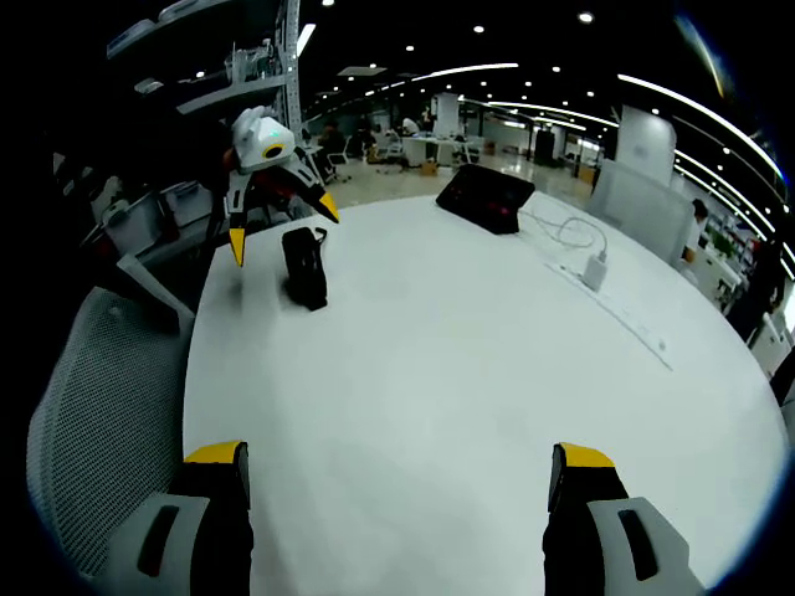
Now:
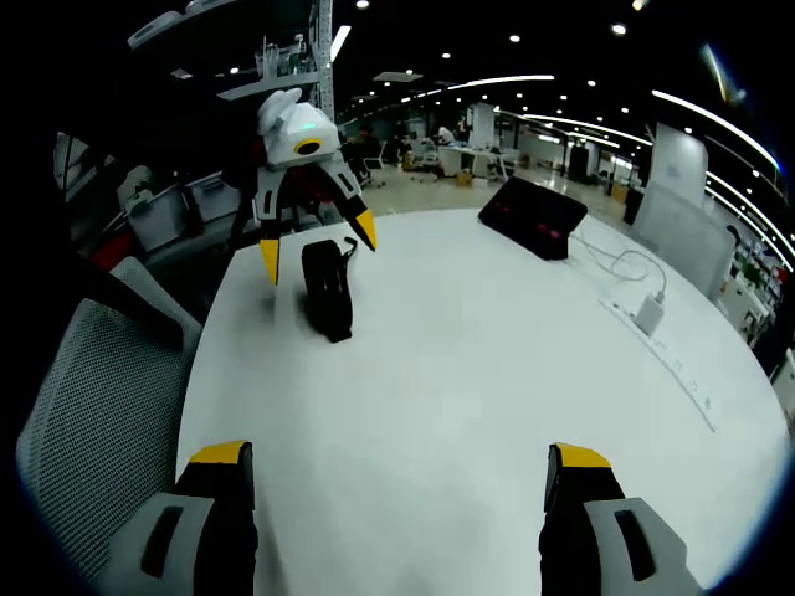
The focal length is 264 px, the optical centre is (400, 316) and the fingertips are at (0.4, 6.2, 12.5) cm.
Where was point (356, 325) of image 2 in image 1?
[330, 298]
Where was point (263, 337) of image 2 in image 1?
[252, 319]
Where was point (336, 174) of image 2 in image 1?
[295, 170]
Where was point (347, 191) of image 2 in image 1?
[307, 181]
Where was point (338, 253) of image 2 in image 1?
[313, 238]
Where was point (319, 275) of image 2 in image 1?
[298, 254]
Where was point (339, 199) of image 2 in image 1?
[302, 189]
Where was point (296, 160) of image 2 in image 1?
[262, 164]
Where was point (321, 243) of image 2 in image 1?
[297, 231]
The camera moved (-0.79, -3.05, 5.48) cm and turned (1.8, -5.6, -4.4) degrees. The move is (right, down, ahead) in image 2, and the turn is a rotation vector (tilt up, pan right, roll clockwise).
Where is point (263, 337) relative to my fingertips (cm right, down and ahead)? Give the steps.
In image 1: (252, 319)
Lens distortion: too large to triangulate
Depth by eye ≈ 28.5 cm
Right of the camera ≈ -16.3 cm
Down from the camera ≈ 2.5 cm
Offset = (right, down, depth) - fingertips = (-16.3, 2.5, 28.5) - (0.4, 6.2, 12.5) = (-16.7, -3.7, 16.0) cm
Would closing now pinch that exact spot? no
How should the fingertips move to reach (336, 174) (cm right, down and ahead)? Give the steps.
In image 1: (295, 170)
Lens distortion: too large to triangulate
Depth by eye ≈ 25.5 cm
Right of the camera ≈ -7.1 cm
Down from the camera ≈ -15.7 cm
Offset = (right, down, depth) - fingertips = (-7.1, -15.7, 25.5) - (0.4, 6.2, 12.5) = (-7.5, -21.9, 13.0) cm
Would closing now pinch that exact spot? no
